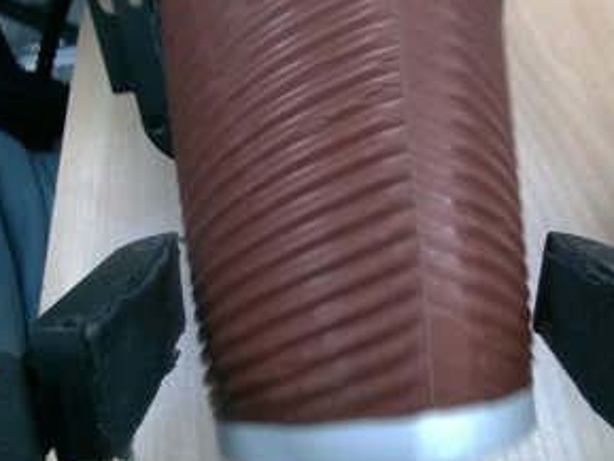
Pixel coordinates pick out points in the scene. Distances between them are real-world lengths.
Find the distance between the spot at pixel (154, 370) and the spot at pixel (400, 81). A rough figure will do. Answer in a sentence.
The segment joining the spot at pixel (154, 370) and the spot at pixel (400, 81) has a length of 6cm.
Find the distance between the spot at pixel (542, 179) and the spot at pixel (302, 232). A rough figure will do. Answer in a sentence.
The segment joining the spot at pixel (542, 179) and the spot at pixel (302, 232) has a length of 16cm.
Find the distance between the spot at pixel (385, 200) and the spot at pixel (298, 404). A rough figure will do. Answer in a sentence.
The segment joining the spot at pixel (385, 200) and the spot at pixel (298, 404) has a length of 3cm.
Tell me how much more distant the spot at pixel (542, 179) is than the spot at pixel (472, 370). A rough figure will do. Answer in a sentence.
Seen from the camera, the spot at pixel (542, 179) lies further off than the spot at pixel (472, 370) by about 12cm.
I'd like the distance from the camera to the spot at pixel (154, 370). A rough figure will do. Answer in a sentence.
The image puts the spot at pixel (154, 370) at a depth of 8cm.
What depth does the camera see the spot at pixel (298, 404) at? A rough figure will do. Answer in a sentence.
In camera coordinates, the spot at pixel (298, 404) has a depth of 7cm.
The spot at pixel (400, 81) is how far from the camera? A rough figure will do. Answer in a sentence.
The spot at pixel (400, 81) sits 7cm from the camera.
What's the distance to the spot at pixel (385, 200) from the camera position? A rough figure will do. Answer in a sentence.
Along the camera's viewing axis, the spot at pixel (385, 200) is 7cm out.
